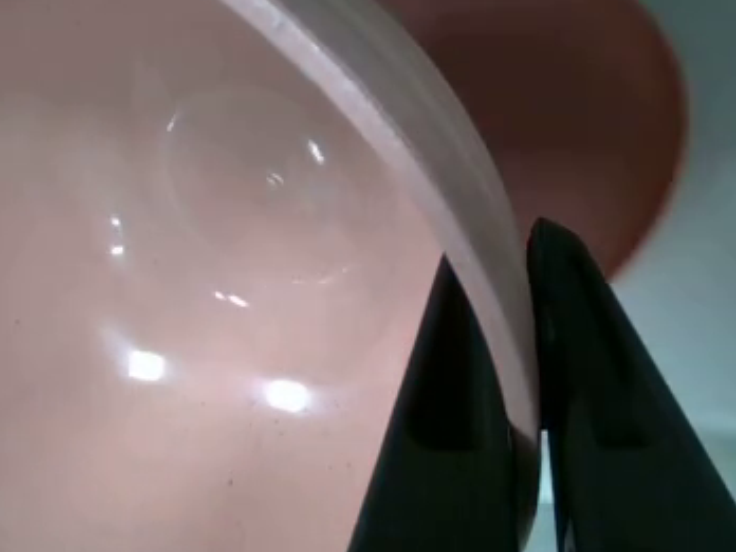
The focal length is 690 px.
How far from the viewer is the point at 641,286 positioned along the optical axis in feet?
0.607

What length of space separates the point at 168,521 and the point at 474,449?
0.104 m

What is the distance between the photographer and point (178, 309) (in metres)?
0.167

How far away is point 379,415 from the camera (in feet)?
0.483

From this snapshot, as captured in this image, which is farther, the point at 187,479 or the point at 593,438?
the point at 187,479

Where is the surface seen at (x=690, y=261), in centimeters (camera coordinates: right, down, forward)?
(8.9, -0.4, 18.0)

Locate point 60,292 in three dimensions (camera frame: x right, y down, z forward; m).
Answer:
(-0.068, 0.004, 0.164)

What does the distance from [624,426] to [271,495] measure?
9.8 centimetres

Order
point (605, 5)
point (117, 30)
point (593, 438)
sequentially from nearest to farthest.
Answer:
point (593, 438) < point (117, 30) < point (605, 5)

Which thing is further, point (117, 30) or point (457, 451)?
point (117, 30)

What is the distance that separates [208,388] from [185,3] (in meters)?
0.086

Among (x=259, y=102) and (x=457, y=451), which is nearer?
(x=457, y=451)

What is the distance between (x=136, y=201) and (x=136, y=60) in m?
0.034

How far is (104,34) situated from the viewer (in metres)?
0.133

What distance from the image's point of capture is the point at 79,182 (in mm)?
156

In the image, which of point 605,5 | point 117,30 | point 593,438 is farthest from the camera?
point 605,5

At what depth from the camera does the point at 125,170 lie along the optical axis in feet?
0.511

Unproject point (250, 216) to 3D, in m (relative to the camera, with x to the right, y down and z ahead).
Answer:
(-0.025, -0.013, 0.156)

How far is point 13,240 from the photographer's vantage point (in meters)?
0.158

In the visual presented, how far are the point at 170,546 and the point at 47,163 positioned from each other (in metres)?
0.085

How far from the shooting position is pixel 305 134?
0.461 feet

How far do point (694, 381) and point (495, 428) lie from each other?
0.116m

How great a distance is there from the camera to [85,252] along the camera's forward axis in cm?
16.3
